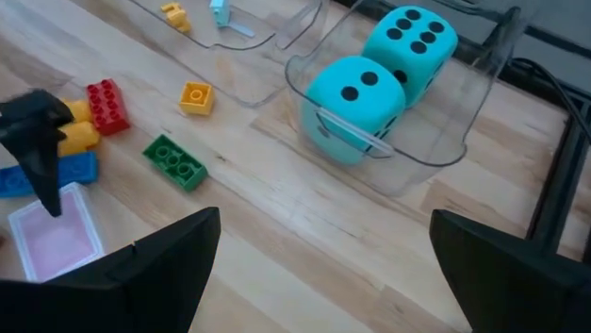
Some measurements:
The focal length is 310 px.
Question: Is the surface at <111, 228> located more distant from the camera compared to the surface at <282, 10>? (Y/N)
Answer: N.

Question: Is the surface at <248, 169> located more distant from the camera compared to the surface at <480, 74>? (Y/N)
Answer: N.

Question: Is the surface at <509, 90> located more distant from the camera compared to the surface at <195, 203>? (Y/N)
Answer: Y.

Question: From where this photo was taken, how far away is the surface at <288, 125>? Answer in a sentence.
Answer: I'd estimate 37.4 cm.

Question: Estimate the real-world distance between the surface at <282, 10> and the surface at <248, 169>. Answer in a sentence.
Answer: That's roughly 25.9 cm.

